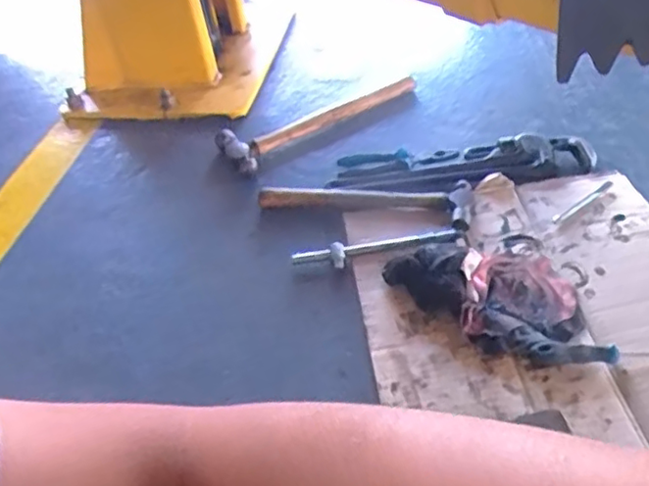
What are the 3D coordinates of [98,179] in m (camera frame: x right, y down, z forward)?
(-0.412, -0.117, 1.142)

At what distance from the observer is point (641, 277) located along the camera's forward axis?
80.6 cm

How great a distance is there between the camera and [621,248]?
0.847m

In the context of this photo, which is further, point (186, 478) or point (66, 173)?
point (66, 173)

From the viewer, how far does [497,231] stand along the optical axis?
0.913m

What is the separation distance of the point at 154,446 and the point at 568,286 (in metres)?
0.700

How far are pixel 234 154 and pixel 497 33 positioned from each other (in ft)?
2.199

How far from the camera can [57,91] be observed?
1.349 meters

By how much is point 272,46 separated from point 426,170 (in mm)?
632

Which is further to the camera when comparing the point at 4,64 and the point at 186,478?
the point at 4,64

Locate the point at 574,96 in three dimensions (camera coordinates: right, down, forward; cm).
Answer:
(48.6, -28.5, 118.7)

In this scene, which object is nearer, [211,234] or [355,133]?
[211,234]

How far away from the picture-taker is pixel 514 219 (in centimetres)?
92.7

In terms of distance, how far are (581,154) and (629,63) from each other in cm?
36.5

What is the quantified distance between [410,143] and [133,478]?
0.912m

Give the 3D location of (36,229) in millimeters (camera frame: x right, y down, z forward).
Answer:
(-481, -24, 1054)

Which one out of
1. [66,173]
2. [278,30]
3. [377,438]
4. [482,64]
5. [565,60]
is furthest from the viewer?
[278,30]

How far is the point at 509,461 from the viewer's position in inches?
7.63

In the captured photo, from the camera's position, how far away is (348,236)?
0.934 metres

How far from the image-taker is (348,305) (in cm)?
85.4

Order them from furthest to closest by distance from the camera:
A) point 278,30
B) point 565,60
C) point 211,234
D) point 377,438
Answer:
1. point 278,30
2. point 211,234
3. point 565,60
4. point 377,438

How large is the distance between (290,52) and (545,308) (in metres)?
0.807

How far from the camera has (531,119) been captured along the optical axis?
1106 millimetres
